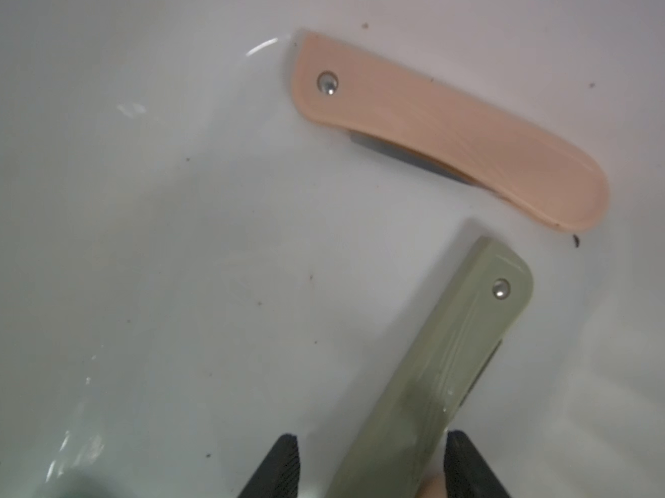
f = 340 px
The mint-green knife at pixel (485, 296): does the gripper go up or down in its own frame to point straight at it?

Up.

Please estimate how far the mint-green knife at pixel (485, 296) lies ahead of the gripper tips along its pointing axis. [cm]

2.3 cm.

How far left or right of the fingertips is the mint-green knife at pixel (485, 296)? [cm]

3.8 cm right.

